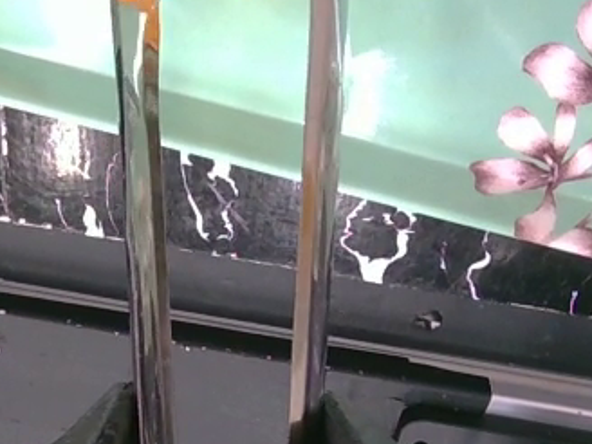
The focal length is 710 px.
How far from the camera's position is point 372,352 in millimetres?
291

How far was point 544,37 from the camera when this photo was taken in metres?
0.213

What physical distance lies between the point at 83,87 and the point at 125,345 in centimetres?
11.1

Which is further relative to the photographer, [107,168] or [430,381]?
[430,381]

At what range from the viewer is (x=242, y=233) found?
258mm

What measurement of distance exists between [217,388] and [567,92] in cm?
17.1

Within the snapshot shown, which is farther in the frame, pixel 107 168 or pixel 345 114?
pixel 107 168

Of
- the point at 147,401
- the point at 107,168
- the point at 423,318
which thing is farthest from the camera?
the point at 423,318

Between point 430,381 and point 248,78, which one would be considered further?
point 430,381

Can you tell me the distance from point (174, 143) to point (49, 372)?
0.133 m

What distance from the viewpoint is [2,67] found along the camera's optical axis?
223mm

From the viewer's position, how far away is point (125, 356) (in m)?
0.287

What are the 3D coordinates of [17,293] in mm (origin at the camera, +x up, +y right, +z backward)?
(-29, -116, -285)

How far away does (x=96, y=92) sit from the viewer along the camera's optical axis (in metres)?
0.225

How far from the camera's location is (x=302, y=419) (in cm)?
12.9

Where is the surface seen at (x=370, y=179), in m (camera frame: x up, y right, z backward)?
(0.013, 0.023, -0.229)

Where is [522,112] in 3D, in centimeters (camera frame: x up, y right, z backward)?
(3.2, 6.8, -22.5)

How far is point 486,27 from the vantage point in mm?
213

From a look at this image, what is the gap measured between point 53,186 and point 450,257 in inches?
5.70

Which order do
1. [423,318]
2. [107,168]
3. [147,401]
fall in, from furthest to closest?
[423,318], [107,168], [147,401]

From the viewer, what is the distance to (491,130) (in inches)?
8.99

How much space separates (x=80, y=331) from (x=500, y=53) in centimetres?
18.7

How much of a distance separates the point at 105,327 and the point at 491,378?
159 millimetres
